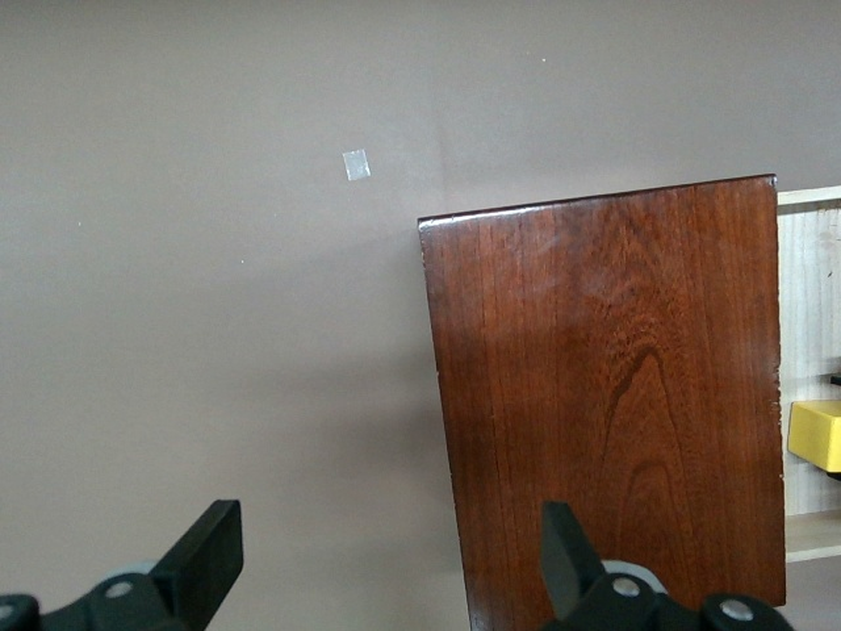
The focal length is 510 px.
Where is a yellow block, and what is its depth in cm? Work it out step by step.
Pixel: (816, 420)
Edge pixels: (814, 401), (814, 464)
Size in pixels = 464 - 401 = 63 px
True size ≈ 5.7 cm
Depth = focal length * true size / size in pixels = 510 * 5.7 / 63 = 46.1 cm
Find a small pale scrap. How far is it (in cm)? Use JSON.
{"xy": [358, 167], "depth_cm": 55.6}
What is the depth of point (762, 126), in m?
0.56
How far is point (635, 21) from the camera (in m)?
0.54
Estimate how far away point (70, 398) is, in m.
0.59
